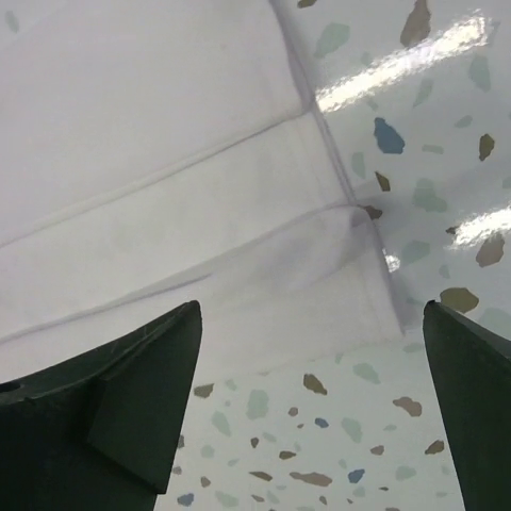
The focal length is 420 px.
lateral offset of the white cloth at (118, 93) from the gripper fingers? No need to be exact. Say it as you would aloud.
left eleven centimetres
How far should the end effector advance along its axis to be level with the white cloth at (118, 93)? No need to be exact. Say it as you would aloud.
fifteen centimetres
